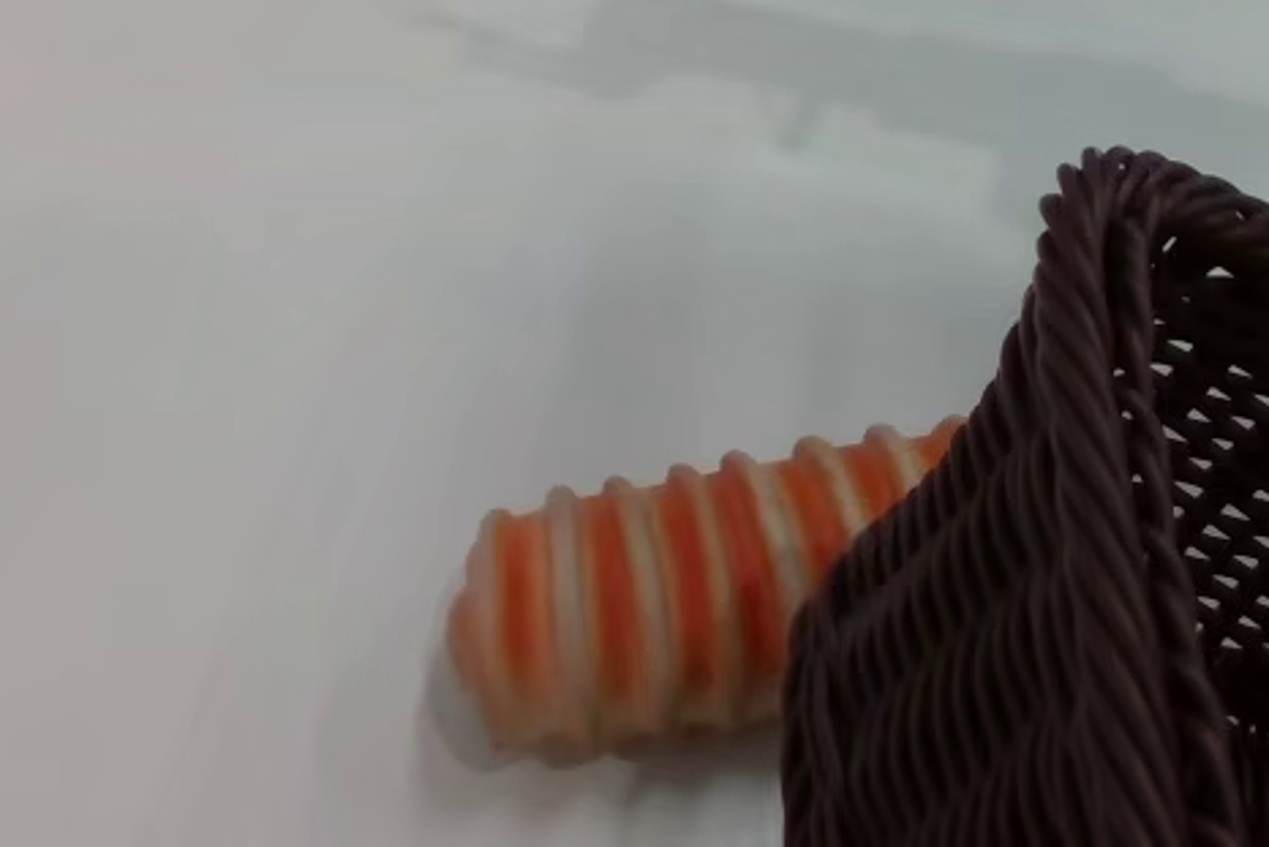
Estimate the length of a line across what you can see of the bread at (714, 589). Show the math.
Physical size: about 6.7 cm
Opposite edges: (690, 467), (741, 726)
Size in the image = sqrt((741 - 690)^2 + (726 - 467)^2) = 264 px
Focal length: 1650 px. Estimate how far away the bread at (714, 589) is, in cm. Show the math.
Depth = focal length * physical size / size in the image = 1650 * 6.7 / 264 = 41.9 cm
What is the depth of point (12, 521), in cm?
46.3
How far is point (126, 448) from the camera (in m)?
0.48
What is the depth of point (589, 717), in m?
0.40
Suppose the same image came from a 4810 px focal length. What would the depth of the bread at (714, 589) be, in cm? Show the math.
Depth = focal length * physical size / size in the image = 4810 * 6.7 / 264 = 122.1 cm
